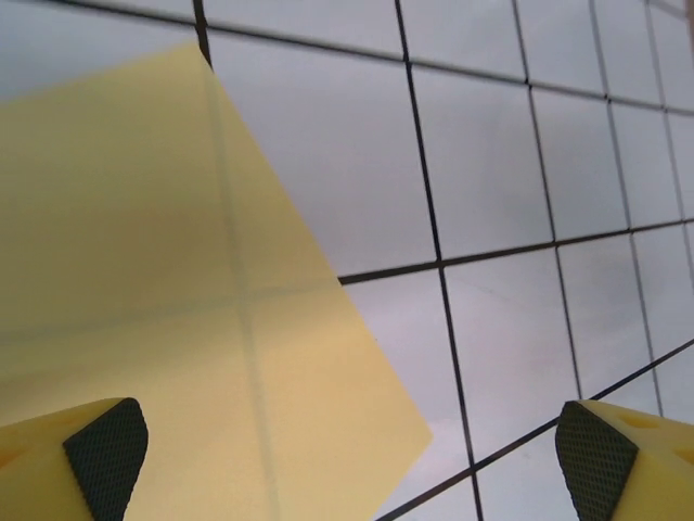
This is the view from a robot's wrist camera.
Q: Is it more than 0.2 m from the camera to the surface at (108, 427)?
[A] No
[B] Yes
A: [A] No
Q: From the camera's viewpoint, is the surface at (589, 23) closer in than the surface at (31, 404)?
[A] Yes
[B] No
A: [B] No
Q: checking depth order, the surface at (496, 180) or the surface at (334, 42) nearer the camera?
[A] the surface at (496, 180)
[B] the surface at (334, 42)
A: [B] the surface at (334, 42)
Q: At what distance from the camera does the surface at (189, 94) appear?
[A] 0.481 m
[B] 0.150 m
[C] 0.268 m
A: [B] 0.150 m
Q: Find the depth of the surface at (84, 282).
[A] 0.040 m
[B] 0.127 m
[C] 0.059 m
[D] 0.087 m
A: [B] 0.127 m
